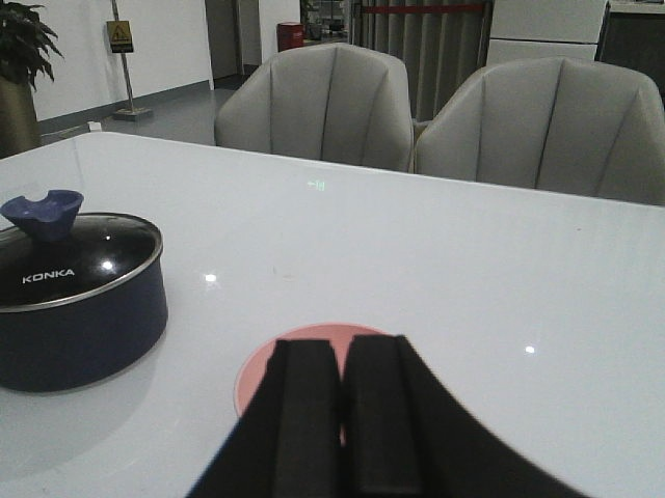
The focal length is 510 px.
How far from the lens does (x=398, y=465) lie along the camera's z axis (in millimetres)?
78

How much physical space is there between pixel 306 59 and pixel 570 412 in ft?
3.36

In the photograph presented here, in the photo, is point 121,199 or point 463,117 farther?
point 463,117

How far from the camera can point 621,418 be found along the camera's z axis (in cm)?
39.8

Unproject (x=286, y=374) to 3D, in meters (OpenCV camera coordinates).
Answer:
(-0.008, 0.026, 0.097)

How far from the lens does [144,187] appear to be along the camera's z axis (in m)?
0.84

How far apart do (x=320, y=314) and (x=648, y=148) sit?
0.73 metres

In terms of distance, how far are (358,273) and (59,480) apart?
0.35m

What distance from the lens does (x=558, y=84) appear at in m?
1.05

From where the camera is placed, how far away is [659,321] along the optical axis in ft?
1.68

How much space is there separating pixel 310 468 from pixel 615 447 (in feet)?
1.26

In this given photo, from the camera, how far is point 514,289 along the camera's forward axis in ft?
1.84

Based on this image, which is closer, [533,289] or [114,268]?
[114,268]

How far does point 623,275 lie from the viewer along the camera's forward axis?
588mm

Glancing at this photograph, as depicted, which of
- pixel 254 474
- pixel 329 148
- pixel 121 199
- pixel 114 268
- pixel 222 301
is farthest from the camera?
pixel 329 148

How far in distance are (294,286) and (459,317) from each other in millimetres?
179

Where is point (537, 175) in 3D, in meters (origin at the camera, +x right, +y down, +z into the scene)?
(0.439, -0.129, 1.085)

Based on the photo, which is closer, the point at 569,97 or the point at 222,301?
the point at 222,301

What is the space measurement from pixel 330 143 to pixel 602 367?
2.929 feet

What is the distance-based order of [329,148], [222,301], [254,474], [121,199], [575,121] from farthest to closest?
[329,148] > [575,121] > [121,199] > [222,301] > [254,474]

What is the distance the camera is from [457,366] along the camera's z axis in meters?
0.45

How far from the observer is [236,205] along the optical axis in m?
0.77

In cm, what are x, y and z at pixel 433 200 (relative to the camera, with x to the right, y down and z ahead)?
(16.1, -5.6, 79.0)
